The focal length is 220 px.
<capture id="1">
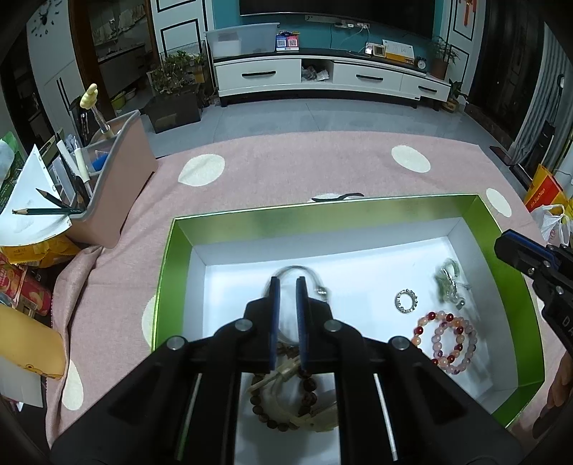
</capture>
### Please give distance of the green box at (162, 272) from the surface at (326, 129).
1275 mm

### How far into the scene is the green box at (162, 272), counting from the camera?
116 mm

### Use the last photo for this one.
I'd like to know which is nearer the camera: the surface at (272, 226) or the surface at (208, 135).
the surface at (272, 226)

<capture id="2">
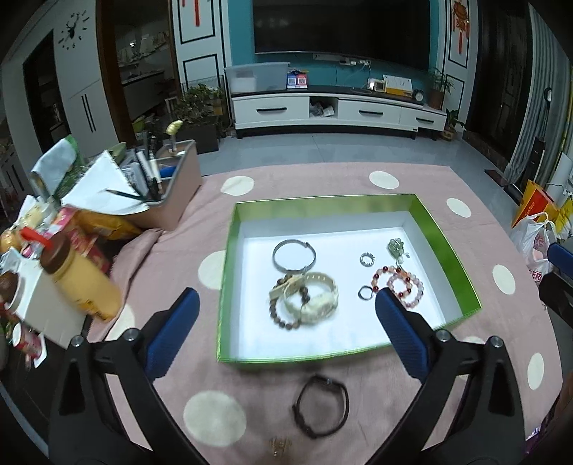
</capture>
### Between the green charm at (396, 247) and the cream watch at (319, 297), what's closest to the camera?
the cream watch

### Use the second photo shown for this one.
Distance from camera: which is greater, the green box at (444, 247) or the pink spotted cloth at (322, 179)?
the pink spotted cloth

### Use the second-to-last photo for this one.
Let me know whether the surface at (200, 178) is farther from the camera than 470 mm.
no

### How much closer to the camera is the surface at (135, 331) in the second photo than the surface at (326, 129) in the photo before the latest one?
1135 mm

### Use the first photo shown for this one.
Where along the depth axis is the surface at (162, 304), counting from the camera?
109 mm

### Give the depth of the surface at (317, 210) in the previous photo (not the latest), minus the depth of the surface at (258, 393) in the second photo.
-35 mm

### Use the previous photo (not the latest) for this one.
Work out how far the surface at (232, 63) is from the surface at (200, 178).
1386 mm

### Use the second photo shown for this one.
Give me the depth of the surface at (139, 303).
257 mm

